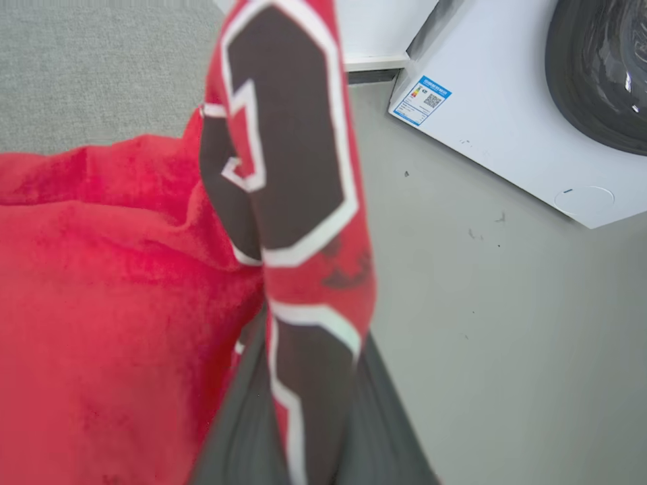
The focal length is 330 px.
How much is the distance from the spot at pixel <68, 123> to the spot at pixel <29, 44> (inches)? My estimate is 2.4 in.
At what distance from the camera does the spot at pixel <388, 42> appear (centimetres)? That's 70.1 cm.
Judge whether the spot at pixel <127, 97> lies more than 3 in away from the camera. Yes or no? Yes.
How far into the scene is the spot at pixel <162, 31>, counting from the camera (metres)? Its depth is about 0.215 m.
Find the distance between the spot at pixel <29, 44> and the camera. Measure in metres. It's roughly 0.167 m from the lens.
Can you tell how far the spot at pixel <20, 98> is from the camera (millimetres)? It's about 154 mm away.
